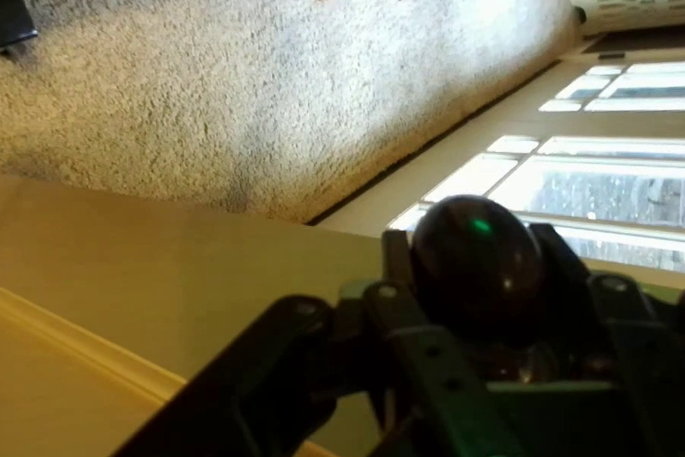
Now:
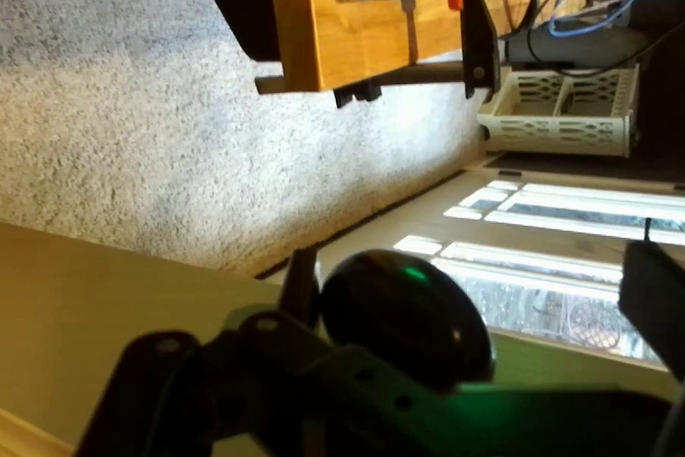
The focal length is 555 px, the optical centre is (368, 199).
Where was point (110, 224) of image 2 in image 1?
[208, 157]
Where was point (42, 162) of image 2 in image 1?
[137, 105]
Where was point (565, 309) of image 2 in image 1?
[684, 197]
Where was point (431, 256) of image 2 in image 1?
[527, 155]
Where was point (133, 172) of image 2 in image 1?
[221, 105]
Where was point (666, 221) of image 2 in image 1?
out of view
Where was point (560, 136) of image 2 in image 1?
[669, 6]
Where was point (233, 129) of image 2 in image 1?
[310, 49]
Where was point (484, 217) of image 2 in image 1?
[584, 107]
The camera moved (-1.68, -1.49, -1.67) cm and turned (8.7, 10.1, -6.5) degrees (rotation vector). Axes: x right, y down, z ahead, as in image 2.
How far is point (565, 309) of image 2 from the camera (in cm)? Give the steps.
In image 1: (684, 197)
Lens distortion: small
Corrected for the turn = (684, 197) rotated by (-8.7, -10.1, 6.5) degrees = (563, 307)
Shift in x = 563 - 565 = -2 px, too small to triangulate
Depth by eye: about 129.9 cm
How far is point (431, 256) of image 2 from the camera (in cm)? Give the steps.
In image 1: (527, 155)
Lens distortion: small
Corrected for the turn = (527, 155) rotated by (-8.7, -10.1, 6.5) degrees = (424, 252)
Shift in x = 424 - 431 = -7 px, too small to triangulate
Depth by eye: about 158.5 cm
